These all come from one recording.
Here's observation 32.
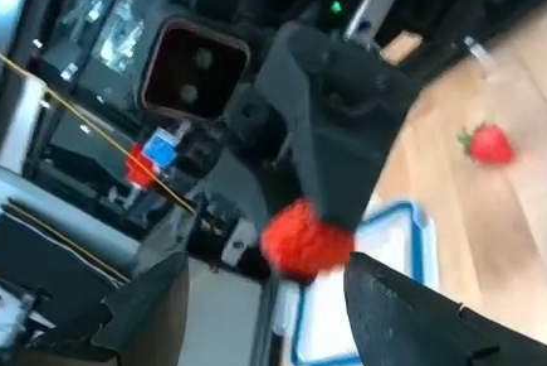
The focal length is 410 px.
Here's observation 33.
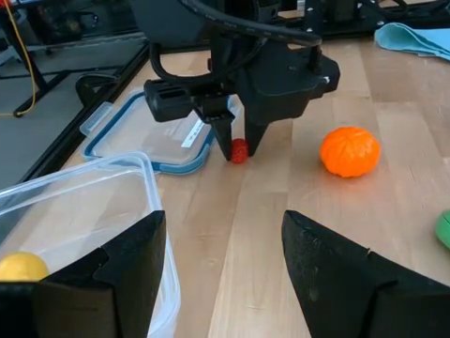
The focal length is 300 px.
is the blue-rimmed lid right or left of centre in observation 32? Right
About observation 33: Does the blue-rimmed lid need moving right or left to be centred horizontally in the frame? Right
